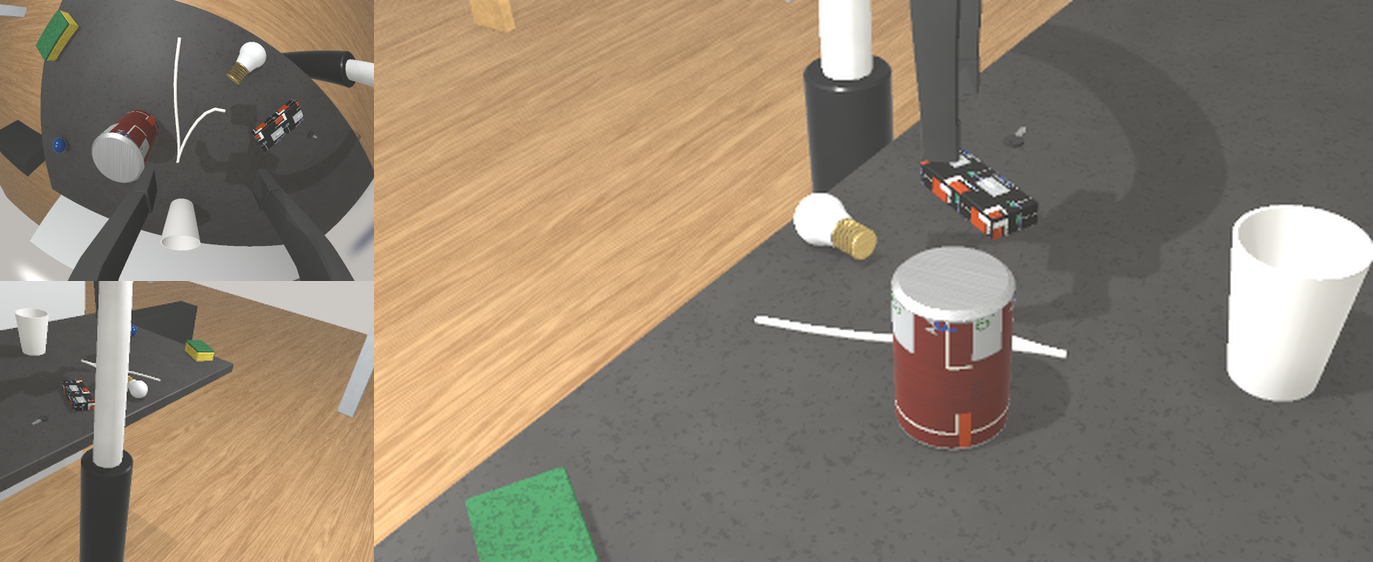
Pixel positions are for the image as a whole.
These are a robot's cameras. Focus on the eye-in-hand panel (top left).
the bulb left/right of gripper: Right
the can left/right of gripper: Left
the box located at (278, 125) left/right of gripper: Right
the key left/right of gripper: Right
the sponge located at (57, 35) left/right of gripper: Left
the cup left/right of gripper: Left
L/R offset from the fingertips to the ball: 0.303 m left
